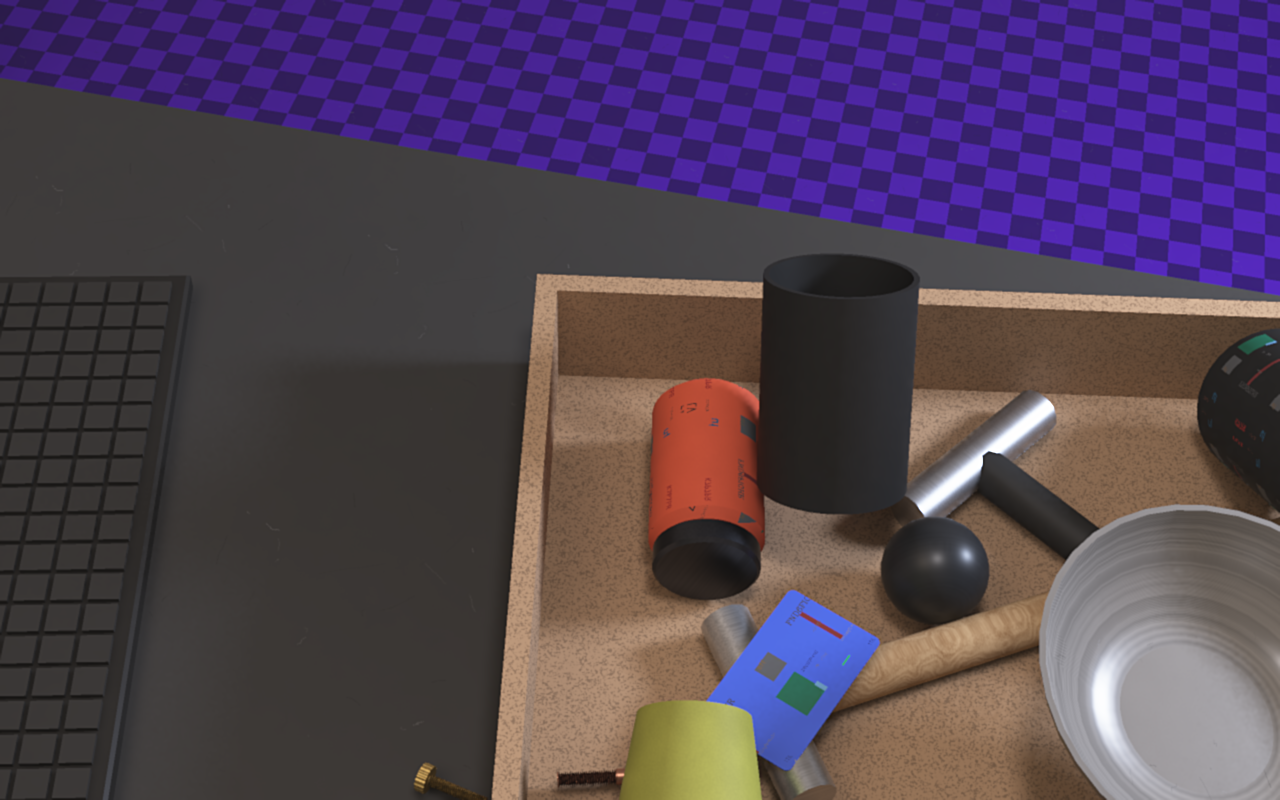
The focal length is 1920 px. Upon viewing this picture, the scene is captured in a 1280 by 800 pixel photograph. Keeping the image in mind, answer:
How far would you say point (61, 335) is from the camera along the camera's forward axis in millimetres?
1105

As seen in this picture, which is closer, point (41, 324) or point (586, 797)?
point (586, 797)

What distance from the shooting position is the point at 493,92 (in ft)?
7.383

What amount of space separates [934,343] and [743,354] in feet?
0.354

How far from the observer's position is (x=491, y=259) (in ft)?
3.859

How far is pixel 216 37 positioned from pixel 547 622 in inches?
58.36

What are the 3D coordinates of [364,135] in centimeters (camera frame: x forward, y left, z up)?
(219.8, 31.5, 30.3)

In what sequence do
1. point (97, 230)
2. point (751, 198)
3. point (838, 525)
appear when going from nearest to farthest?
point (838, 525) → point (97, 230) → point (751, 198)

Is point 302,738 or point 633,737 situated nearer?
point 633,737

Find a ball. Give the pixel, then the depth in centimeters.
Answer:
(935,570), 96.7 centimeters

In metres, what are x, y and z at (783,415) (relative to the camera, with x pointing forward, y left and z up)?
(0.960, -0.072, -0.008)

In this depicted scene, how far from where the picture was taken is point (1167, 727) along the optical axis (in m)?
0.906

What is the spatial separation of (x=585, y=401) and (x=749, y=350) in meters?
0.098

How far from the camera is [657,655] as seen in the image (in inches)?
39.10

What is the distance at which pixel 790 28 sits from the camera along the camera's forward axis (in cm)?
233.9

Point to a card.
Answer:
(795,675)

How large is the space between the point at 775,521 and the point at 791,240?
220 millimetres

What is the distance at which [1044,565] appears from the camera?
1036 mm

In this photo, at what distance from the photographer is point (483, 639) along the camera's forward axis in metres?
1.000
